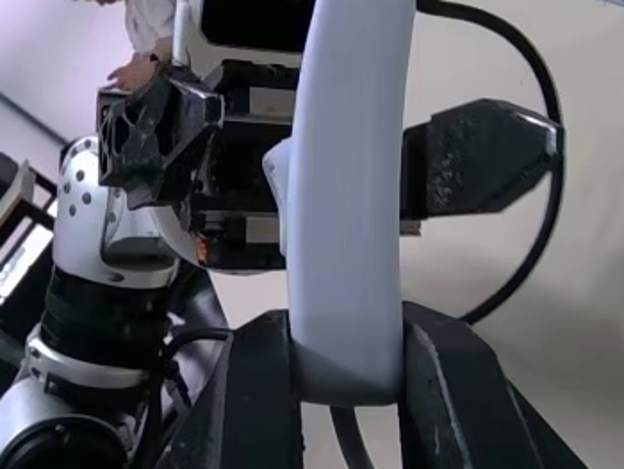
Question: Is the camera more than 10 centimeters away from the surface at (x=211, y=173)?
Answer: Yes

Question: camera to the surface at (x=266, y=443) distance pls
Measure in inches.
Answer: I'd say 2.6 inches.

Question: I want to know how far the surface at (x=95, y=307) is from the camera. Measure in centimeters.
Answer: About 33.3 centimeters from the camera.

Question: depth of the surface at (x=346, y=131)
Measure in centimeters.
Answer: About 9.1 centimeters.

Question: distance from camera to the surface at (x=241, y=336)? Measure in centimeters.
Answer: Somewhere near 8.3 centimeters.

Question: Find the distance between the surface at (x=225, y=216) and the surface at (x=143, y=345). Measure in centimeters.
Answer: Approximately 16.3 centimeters.

